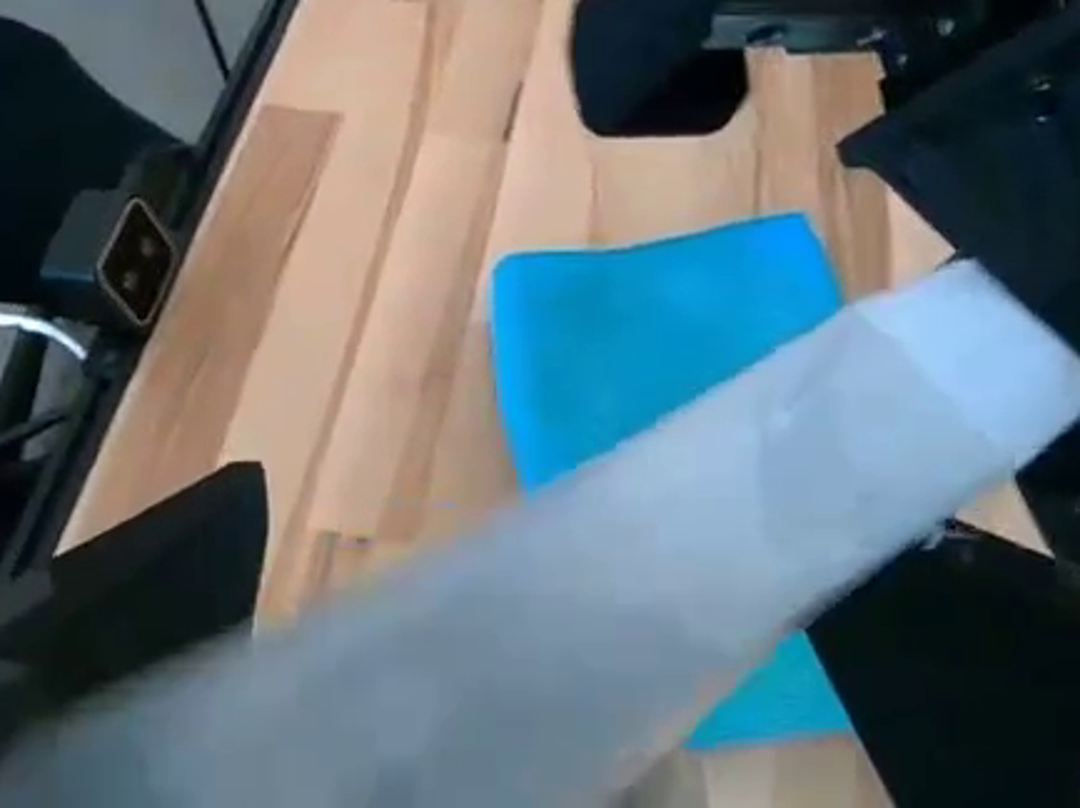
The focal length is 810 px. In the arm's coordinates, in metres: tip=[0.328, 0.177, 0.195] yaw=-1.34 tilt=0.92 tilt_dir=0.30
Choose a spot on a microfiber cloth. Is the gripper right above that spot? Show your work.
Microfiber cloth: at (637, 322)
Going straight down, the gripper lands at: (540, 719)
Gap right in the picture ~ 0.047 m
Gap up in the picture ~ 0.149 m
Picture right, in the arm's axes = (cos(yaw), sin(yaw)) = (cos(-1.34), sin(-1.34)) = (0.229, -0.973)
Picture up, in the arm's axes = (-sin(yaw), cos(yaw)) = (0.973, 0.229)
Move = gap right * picture right + gap up * picture up = 0.047 * (0.229, -0.973) + 0.149 * (0.973, 0.229) = (0.156, -0.012) m
Target = tip + move = (0.328, 0.177) + (0.156, -0.012) = (0.484, 0.165) m
Length of the move = sqrt(0.156**2 + (-0.012)**2) = 0.156 m
Lined up (within 0.02 m)? 0.156 >= 0.02, so no
